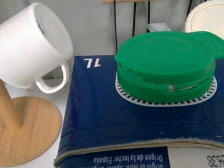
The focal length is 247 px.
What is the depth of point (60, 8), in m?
0.321
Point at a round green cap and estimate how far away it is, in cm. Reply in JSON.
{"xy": [168, 66], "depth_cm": 7.3}
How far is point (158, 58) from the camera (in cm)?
7.6
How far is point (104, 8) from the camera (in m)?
0.333
